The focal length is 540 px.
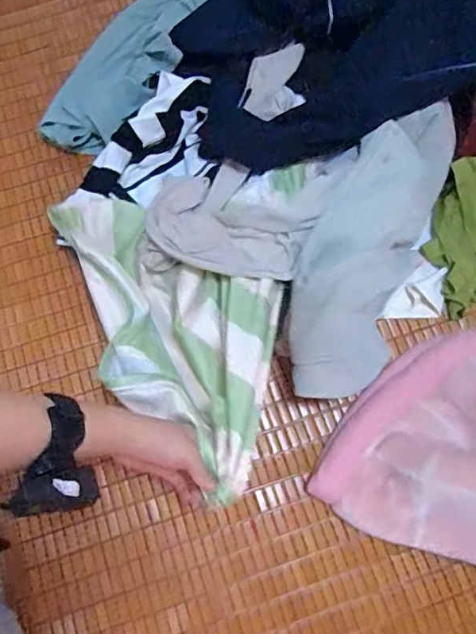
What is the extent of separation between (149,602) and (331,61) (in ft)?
2.650

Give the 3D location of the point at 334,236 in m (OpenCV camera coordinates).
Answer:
(0.113, -0.101, 0.669)

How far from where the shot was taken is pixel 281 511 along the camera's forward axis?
2.475 ft

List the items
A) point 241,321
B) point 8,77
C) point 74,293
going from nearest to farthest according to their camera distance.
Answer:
point 241,321 < point 74,293 < point 8,77

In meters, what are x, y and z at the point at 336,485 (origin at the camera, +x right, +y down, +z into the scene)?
(0.122, 0.215, 0.737)

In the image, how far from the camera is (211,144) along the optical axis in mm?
793

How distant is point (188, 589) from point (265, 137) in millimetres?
620

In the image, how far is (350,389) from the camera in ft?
2.275

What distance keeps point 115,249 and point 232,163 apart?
21.1 cm

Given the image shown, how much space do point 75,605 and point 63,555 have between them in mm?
60

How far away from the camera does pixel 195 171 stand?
77.8 centimetres

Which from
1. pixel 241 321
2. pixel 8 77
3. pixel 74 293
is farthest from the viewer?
pixel 8 77

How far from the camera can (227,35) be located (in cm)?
86.9

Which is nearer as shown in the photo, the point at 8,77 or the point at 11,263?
the point at 11,263

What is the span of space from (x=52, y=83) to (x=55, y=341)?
46.2 centimetres

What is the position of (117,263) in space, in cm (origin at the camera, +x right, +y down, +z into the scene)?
(-17.2, -7.8, 74.3)

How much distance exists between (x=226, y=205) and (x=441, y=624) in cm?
60.1

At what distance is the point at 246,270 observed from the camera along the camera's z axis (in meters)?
0.688

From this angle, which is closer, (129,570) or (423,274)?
(129,570)

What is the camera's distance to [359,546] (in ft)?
2.423

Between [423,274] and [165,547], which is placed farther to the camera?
[423,274]

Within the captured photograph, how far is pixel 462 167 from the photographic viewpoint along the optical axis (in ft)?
2.616

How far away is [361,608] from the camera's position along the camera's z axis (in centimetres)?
72.5
